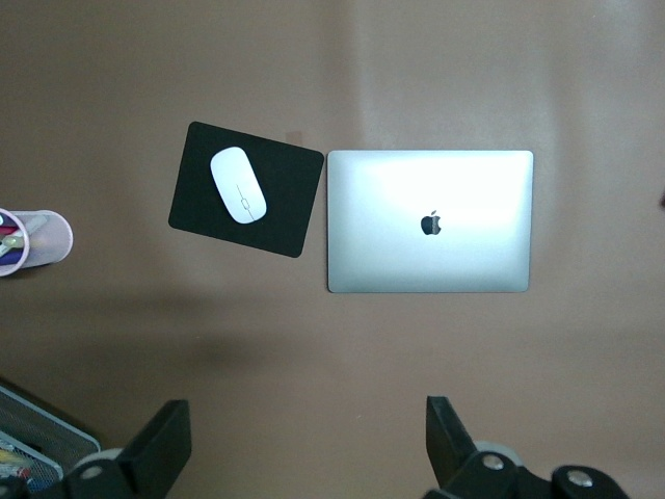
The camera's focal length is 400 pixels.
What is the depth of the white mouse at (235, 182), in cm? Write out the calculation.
True span ≈ 11.3 cm
Edge pixels: (222, 149), (252, 221)
Apparent span = sqrt((252 - 222)^2 + (221 - 149)^2) = 78 px
Distance from the camera = focal length * true span / apparent span = 400 * 11.3 / 78 = 57.9 cm
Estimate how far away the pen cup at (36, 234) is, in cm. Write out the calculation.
True span ≈ 7.9 cm
Edge pixels: (36, 211), (36, 265)
Apparent span = 265 - 211 = 54 px
Distance from the camera = focal length * true span / apparent span = 400 * 7.9 / 54 = 58.5 cm
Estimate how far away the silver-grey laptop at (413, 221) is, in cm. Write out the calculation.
True span ≈ 30.1 cm
Edge pixels: (328, 221), (530, 221)
Apparent span = 530 - 328 = 202 px
Distance from the camera = focal length * true span / apparent span = 400 * 30.1 / 202 = 59.6 cm
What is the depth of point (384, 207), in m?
0.597
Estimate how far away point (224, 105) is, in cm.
59.2
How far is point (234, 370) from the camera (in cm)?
62.8
